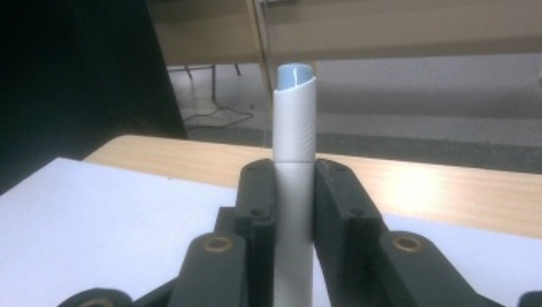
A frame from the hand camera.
> Work out how far the surface at x=102, y=18 is from the surface at x=305, y=125. Roughly is fine.
1.22 meters.
> depth check: the surface at x=102, y=18 beyond the surface at x=305, y=125? Yes or no?
Yes.
> The surface at x=204, y=167 is further than the surface at x=107, y=254 by how much? Roughly is fine.
0.13 meters.
